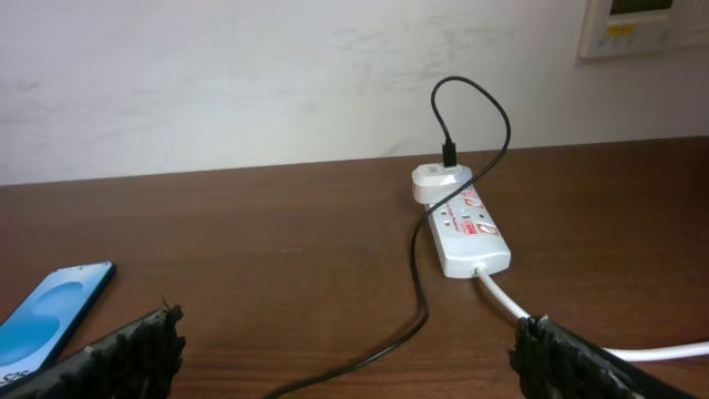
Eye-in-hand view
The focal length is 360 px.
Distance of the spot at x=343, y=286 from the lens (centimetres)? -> 35.3 cm, roughly.
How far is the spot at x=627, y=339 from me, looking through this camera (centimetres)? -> Estimated at 27.2 cm.
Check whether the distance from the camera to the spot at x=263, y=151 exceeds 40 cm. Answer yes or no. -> Yes
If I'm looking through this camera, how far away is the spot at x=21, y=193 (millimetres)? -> It's about 635 mm away.
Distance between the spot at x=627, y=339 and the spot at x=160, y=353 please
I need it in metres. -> About 0.325 m.
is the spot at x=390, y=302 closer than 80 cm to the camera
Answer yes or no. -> Yes
